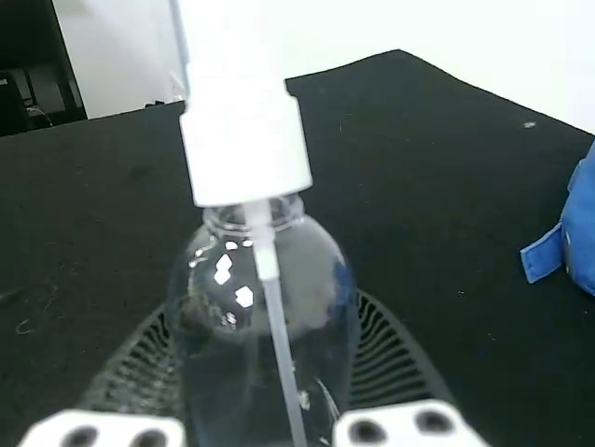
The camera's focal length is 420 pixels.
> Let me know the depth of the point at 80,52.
1.36 metres
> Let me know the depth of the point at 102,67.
1.39 metres
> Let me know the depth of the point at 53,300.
0.19 metres
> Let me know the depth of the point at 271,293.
0.09 metres
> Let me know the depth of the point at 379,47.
0.54 metres
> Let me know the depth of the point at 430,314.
0.19 metres
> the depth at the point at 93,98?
1.46 metres
